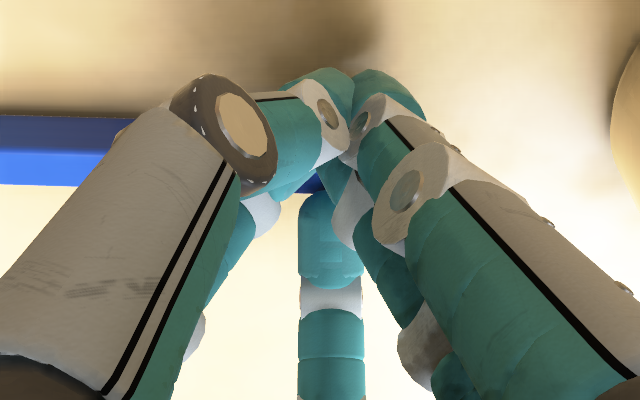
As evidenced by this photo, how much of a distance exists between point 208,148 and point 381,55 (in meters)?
0.084

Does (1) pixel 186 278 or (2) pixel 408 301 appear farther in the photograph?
(2) pixel 408 301

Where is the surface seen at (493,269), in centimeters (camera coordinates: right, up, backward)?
(1.9, -0.7, -6.3)

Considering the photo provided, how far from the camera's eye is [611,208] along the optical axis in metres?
0.181

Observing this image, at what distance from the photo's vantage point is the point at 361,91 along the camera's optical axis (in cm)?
12.7

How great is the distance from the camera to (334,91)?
121mm

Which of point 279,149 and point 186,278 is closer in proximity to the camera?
point 186,278

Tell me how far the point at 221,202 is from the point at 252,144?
14 millimetres

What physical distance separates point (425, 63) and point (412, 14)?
14 millimetres

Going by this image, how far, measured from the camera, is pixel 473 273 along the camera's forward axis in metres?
0.065

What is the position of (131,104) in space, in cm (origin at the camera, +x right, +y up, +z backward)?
(-5.2, 2.6, -16.0)

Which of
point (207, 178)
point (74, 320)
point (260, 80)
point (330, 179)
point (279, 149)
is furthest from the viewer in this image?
point (260, 80)

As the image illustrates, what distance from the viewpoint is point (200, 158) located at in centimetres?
7.2

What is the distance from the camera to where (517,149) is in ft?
0.545

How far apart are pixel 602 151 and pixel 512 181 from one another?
2.6cm

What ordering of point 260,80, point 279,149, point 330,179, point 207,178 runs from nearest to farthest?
point 207,178, point 279,149, point 330,179, point 260,80

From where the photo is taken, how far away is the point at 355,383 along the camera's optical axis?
0.147m

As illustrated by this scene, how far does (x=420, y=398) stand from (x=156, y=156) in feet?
0.774

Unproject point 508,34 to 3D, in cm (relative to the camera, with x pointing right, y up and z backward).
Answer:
(4.6, 4.0, -14.1)

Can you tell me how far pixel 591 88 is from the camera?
0.496 feet

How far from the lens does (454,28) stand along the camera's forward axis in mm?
141

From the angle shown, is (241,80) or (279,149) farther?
(241,80)

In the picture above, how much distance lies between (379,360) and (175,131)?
0.649 ft
